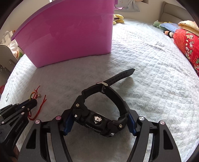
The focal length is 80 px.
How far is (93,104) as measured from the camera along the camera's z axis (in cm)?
13.0

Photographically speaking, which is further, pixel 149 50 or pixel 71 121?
pixel 149 50

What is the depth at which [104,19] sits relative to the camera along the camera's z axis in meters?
0.124

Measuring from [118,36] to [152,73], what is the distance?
241 mm

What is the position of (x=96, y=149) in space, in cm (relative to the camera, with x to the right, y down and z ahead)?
(-0.6, 9.8, 8.6)

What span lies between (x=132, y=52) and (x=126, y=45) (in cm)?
4.8

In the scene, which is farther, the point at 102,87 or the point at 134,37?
the point at 134,37

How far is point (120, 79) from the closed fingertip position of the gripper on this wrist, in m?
0.062

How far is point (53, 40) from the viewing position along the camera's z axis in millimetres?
148

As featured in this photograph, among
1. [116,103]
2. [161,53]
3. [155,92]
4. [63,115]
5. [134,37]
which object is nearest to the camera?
[63,115]

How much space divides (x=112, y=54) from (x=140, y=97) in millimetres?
148

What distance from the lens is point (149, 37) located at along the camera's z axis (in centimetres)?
31.6

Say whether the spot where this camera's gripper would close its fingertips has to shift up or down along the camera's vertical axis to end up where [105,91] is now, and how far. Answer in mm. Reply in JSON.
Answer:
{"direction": "up", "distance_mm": 27}

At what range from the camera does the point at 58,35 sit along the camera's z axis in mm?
140

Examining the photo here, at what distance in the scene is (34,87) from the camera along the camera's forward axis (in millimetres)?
171

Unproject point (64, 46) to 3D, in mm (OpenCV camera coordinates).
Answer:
(-95, -104, 173)

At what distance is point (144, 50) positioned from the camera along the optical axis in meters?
0.220

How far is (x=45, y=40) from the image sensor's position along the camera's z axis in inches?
5.46

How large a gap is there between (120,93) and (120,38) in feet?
0.887

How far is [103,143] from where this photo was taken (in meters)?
0.092

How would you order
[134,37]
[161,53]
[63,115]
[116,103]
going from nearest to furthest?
[63,115] < [116,103] < [161,53] < [134,37]

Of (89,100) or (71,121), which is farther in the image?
(89,100)

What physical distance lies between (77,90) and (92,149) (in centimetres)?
11.4

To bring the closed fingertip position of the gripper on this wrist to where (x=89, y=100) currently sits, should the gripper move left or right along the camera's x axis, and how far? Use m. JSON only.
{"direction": "left", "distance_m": 0.020}

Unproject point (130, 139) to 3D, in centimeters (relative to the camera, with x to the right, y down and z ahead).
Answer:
(4.8, 8.4, 9.0)

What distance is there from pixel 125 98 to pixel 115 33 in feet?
1.169

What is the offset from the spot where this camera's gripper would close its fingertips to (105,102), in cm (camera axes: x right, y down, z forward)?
(0.9, -0.7, 0.1)
